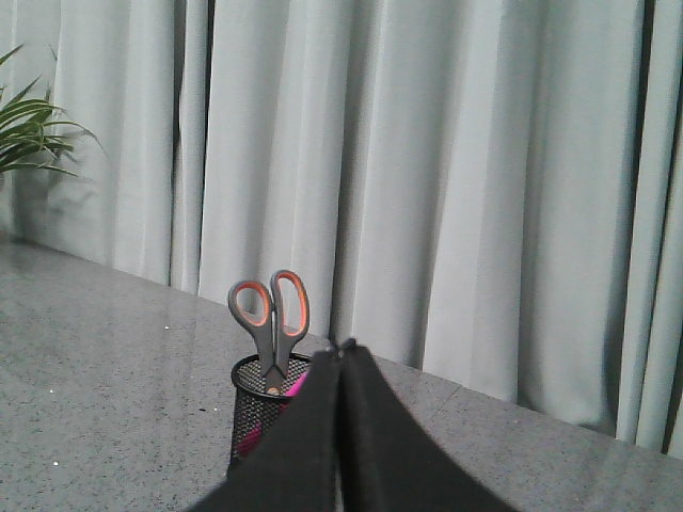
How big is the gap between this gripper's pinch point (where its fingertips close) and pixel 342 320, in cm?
71.0

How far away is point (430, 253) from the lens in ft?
2.435

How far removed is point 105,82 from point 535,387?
89.9 cm

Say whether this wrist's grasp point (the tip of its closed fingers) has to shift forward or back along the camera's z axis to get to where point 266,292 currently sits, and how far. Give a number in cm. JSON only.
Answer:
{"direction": "forward", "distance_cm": 38.8}

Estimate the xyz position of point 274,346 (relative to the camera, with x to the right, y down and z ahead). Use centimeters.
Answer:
(-6.7, 9.5, 49.3)

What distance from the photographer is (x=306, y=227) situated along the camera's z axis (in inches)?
31.29

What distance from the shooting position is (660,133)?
57.7 cm

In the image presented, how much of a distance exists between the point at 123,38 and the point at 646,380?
39.18 inches

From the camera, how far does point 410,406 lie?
63.0 cm

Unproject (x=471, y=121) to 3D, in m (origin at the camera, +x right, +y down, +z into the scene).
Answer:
(0.160, -0.158, 0.667)

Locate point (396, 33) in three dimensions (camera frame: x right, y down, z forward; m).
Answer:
(0.067, -0.279, 0.693)

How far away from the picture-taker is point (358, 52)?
770 mm

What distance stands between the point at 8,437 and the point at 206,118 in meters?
0.575

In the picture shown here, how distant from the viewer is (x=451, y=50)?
2.289ft

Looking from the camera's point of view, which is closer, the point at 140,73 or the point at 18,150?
the point at 140,73

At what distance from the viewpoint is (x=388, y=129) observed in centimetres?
71.4

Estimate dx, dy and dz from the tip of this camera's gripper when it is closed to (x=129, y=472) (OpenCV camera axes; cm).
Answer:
(-18.5, 16.2, 33.4)

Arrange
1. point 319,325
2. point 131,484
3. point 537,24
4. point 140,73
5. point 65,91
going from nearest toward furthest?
1. point 131,484
2. point 537,24
3. point 319,325
4. point 140,73
5. point 65,91

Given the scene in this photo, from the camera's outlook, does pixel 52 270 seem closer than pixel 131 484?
No

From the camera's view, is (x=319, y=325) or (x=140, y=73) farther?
(x=140, y=73)

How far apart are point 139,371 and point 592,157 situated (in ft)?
1.972

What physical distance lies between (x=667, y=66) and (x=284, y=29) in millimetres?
545

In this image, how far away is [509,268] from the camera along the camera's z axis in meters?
0.672

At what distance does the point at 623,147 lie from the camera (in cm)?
60.6

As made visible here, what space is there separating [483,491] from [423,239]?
682 mm

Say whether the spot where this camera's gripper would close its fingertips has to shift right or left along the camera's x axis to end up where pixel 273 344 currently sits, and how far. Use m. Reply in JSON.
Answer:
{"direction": "left", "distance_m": 0.068}

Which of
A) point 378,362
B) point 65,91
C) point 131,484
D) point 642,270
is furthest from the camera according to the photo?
point 65,91
